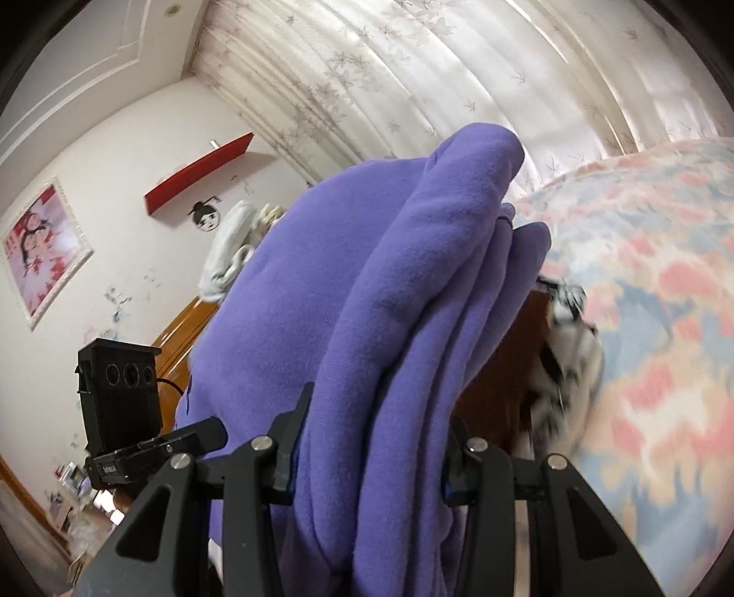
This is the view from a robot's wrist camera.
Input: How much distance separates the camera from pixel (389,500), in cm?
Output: 6.5 centimetres
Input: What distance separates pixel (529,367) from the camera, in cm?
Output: 23.0 centimetres
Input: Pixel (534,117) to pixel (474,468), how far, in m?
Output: 1.121 metres
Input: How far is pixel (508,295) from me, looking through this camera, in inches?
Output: 4.5 inches
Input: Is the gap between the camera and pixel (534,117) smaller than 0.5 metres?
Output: no
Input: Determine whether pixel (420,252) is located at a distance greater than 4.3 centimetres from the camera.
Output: yes
